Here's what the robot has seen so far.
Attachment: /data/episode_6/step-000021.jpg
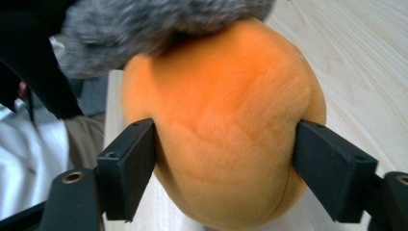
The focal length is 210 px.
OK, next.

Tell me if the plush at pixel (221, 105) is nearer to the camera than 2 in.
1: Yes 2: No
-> 2: No
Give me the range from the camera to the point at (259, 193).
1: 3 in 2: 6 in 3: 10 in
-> 1: 3 in
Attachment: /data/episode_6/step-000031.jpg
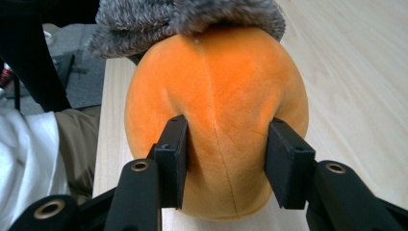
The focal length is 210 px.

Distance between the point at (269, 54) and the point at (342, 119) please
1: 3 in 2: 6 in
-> 2: 6 in
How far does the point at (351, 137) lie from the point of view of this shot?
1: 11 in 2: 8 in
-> 2: 8 in
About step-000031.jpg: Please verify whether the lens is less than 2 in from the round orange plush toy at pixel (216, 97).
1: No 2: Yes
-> 1: No
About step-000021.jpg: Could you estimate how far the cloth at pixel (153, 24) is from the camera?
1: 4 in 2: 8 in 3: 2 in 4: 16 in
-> 1: 4 in
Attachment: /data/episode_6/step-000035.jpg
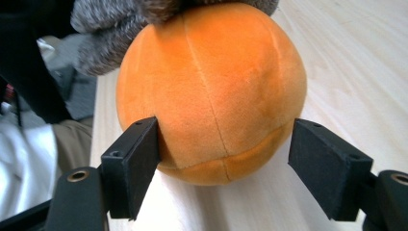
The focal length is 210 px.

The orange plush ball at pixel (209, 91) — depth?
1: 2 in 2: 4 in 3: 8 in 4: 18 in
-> 2: 4 in
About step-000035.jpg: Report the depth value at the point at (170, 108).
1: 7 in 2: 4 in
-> 2: 4 in
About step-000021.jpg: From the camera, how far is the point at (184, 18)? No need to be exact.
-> 4 in
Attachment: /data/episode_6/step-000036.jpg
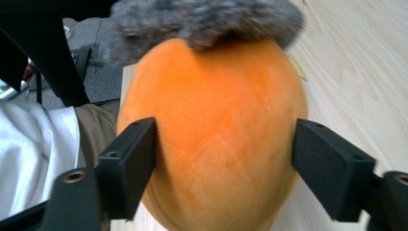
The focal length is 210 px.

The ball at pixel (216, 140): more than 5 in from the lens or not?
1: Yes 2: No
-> 2: No
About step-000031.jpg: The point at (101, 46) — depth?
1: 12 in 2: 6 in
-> 2: 6 in
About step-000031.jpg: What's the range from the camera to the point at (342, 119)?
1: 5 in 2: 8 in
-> 2: 8 in
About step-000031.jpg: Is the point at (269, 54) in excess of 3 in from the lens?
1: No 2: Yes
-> 2: Yes
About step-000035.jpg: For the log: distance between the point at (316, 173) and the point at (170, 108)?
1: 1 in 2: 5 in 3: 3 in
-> 3: 3 in
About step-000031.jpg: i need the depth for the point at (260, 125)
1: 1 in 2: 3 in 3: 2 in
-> 2: 3 in
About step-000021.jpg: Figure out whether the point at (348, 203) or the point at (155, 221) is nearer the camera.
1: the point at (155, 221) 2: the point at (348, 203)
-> 2: the point at (348, 203)
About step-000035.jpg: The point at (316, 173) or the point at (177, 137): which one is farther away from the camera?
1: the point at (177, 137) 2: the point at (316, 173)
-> 1: the point at (177, 137)
